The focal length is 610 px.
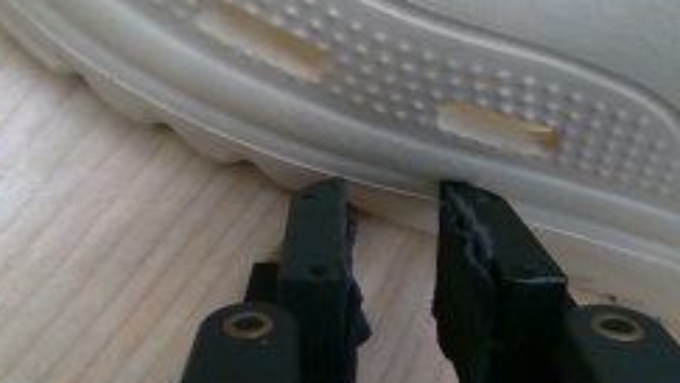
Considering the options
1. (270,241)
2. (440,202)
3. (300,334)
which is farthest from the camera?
(270,241)

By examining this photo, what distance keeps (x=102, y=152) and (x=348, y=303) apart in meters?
0.057

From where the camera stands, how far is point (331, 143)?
0.307 ft

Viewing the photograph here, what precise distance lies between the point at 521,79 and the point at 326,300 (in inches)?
1.69

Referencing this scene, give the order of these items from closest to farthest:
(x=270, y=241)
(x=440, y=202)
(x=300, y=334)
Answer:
(x=300, y=334)
(x=440, y=202)
(x=270, y=241)

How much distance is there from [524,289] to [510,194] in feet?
0.103

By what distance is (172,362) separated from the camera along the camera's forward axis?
106mm

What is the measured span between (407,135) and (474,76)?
1.3cm

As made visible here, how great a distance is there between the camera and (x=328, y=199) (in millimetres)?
91

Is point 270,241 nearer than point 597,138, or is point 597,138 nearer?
point 597,138

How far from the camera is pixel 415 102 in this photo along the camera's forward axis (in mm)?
90

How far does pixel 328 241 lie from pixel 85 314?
5.0 centimetres

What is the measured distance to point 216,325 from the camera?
7.0cm

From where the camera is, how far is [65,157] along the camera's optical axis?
0.347 feet

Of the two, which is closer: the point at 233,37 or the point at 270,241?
the point at 233,37

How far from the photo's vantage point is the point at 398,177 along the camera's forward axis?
0.322ft

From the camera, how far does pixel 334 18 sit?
0.084 m

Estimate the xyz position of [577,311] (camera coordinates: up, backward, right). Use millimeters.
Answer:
(-15, -73, 29)

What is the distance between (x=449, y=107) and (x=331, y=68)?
0.062 ft

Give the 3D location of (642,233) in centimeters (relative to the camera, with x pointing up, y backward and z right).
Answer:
(-0.7, -10.4, 5.2)

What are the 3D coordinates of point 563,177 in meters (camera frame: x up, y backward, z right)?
(0.002, -0.098, 0.036)

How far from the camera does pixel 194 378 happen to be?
62 mm
